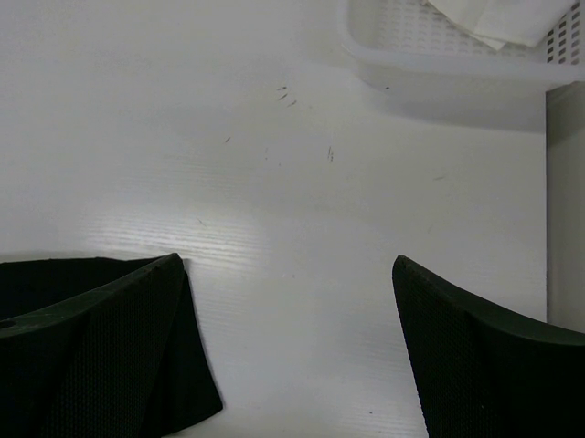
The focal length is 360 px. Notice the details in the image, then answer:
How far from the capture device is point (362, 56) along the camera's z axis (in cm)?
30.3

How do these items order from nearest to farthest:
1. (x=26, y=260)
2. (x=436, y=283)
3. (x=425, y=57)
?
1. (x=436, y=283)
2. (x=425, y=57)
3. (x=26, y=260)

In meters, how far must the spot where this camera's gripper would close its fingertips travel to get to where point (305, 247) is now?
0.233

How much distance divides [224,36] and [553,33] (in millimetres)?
371

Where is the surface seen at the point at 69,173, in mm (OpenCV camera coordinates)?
(-267, -49, 409)

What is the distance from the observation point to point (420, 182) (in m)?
0.387

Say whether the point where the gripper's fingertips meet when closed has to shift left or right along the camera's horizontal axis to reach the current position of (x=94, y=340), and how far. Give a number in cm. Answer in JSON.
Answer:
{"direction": "left", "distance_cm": 4.4}

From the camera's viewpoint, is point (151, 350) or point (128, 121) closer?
point (151, 350)

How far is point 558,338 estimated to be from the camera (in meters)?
0.066

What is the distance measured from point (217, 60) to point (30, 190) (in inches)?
10.36

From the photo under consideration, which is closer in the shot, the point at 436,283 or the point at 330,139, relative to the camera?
the point at 436,283

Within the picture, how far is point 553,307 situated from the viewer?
1.209ft

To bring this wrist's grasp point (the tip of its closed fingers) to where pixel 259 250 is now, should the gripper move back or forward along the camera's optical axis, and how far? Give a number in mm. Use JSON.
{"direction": "forward", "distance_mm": 235}

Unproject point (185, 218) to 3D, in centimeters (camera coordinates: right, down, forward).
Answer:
(-12.7, 0.2, 39.4)

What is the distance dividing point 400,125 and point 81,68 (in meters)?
0.388

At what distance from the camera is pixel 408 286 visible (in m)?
0.126

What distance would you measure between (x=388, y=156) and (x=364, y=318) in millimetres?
176

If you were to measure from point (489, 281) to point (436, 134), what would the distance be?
0.166m

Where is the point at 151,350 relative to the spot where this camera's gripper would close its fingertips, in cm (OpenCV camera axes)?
(-4.4, 2.5, -3.1)

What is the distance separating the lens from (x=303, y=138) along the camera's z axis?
15.85 inches

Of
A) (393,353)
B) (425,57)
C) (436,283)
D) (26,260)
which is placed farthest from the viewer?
(26,260)

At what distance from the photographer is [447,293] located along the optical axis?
10.0 centimetres

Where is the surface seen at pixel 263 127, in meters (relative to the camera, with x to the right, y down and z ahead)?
(-0.042, -0.101, 0.407)

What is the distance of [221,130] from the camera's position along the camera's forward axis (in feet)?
1.342

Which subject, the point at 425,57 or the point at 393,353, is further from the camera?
the point at 393,353

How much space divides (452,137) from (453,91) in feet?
0.176

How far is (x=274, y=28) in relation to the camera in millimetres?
428
